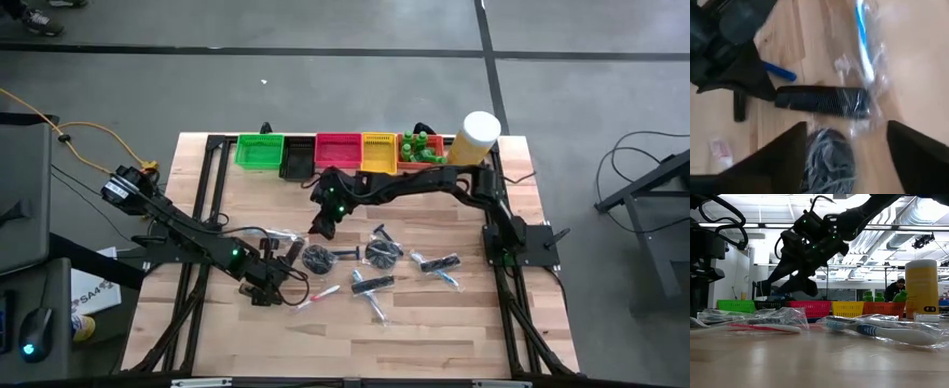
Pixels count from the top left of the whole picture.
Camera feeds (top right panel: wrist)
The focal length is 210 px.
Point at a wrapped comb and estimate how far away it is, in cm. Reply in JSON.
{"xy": [821, 99], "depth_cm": 21.6}
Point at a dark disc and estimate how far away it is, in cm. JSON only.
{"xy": [827, 163], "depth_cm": 16.8}
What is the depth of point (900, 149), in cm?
9.0
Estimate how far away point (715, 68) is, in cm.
20.1
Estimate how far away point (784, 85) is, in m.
0.258
